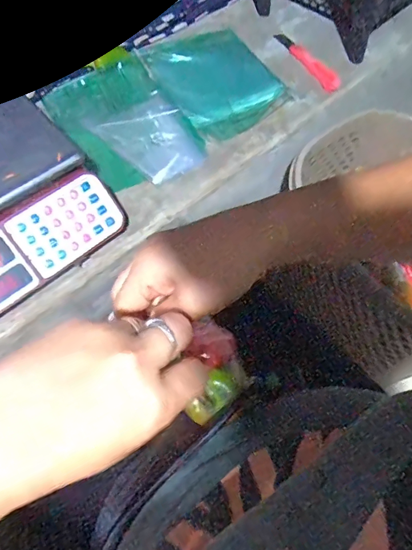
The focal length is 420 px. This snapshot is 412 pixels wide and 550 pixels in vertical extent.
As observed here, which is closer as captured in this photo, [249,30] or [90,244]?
[90,244]

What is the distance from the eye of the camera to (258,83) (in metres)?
0.749

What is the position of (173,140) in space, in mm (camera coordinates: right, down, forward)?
(-52, -217, 681)

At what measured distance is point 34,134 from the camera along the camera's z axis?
70.9 cm

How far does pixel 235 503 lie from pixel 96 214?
41.3 centimetres

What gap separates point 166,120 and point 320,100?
0.274 metres

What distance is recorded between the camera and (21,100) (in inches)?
27.86

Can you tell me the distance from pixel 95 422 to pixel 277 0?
945 millimetres

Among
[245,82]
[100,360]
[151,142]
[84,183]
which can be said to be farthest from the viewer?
[245,82]

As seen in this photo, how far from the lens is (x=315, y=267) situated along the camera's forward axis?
28.2cm

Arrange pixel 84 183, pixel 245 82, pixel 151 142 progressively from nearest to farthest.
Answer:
pixel 84 183 → pixel 151 142 → pixel 245 82

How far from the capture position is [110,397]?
0.190m

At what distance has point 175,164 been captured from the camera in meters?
0.667

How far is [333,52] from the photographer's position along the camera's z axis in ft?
2.629

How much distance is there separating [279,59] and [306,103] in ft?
0.409

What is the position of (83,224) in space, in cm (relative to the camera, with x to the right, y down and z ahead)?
(-16.1, -6.6, 54.8)

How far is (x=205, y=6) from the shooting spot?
84.7 centimetres

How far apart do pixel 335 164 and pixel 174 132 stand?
337 millimetres

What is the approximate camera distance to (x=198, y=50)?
2.542 feet

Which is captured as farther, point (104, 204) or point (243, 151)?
point (243, 151)

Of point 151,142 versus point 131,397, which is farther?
point 151,142

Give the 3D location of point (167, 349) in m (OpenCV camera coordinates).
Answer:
(-0.019, 0.037, 0.206)

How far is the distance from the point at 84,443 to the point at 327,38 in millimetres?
866
